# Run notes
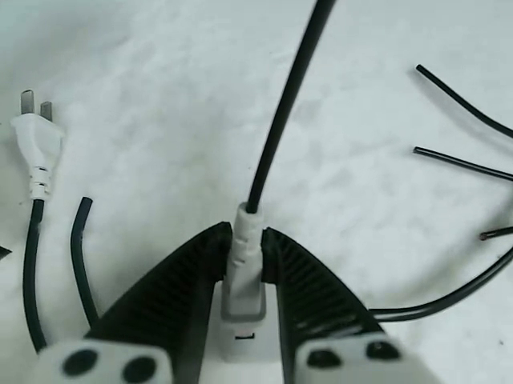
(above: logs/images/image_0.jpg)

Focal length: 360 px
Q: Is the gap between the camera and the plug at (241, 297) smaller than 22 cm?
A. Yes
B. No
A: A. Yes
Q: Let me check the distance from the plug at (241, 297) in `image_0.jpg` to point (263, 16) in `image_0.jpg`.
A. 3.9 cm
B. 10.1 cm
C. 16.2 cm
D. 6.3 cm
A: C. 16.2 cm
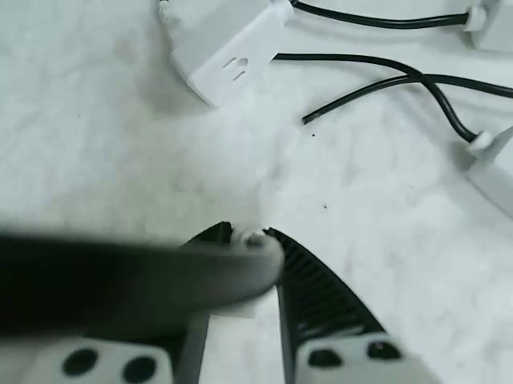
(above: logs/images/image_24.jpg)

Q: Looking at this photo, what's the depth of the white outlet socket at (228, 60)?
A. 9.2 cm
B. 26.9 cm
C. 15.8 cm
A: C. 15.8 cm
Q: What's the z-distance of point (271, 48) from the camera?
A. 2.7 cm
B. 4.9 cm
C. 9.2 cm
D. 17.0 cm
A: D. 17.0 cm
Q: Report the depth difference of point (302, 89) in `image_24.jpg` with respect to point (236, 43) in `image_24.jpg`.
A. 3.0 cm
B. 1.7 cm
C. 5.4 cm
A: A. 3.0 cm
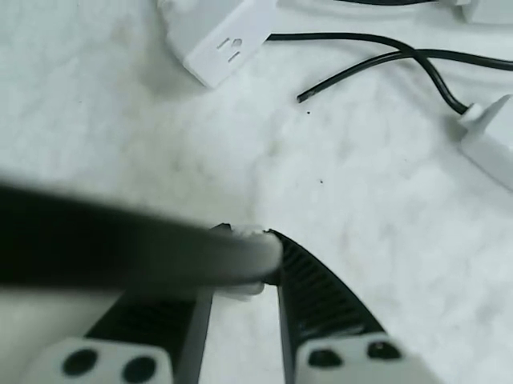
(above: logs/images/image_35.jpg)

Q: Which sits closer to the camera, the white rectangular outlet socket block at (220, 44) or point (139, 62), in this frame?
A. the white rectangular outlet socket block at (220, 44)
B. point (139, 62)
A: A. the white rectangular outlet socket block at (220, 44)
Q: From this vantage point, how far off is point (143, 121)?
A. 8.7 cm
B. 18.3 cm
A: B. 18.3 cm
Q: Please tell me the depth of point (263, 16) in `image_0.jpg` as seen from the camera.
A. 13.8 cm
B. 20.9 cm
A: B. 20.9 cm
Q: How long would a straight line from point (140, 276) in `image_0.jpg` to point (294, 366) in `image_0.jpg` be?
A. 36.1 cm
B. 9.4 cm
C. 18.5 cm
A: B. 9.4 cm
